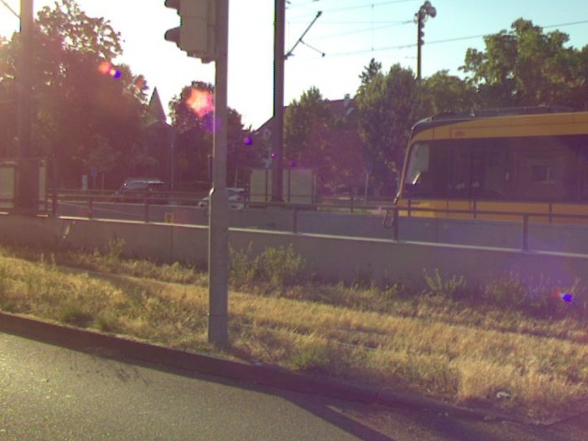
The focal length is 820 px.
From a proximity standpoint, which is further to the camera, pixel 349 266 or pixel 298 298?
pixel 349 266

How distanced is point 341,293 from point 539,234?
9.02m

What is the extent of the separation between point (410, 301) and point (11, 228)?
39.4 ft

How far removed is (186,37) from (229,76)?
520 mm

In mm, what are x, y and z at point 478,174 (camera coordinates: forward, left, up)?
(20812, -4740, 1161)

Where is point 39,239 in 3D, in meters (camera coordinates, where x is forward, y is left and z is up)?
(18.02, 5.45, -0.39)

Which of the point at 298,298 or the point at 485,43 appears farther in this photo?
the point at 485,43

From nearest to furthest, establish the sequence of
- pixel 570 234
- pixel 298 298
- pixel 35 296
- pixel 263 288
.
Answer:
pixel 35 296 < pixel 298 298 < pixel 263 288 < pixel 570 234

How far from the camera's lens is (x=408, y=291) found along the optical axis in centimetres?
1074

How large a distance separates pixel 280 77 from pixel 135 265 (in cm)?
1166

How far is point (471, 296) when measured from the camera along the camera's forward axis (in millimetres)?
9972

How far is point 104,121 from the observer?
8037 cm

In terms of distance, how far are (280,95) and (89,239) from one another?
375 inches

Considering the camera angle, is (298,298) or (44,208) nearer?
(298,298)

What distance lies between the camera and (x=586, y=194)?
63.3 ft

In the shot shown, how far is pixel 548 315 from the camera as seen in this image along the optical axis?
8679 millimetres

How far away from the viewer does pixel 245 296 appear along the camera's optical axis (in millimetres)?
10334

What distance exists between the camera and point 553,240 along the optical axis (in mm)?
17818

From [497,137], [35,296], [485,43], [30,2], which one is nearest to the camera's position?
[35,296]

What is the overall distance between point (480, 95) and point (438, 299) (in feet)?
232

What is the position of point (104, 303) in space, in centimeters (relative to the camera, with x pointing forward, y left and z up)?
(903, 203, -86)

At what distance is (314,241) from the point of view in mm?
12033

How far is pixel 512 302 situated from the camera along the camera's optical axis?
9.30 m
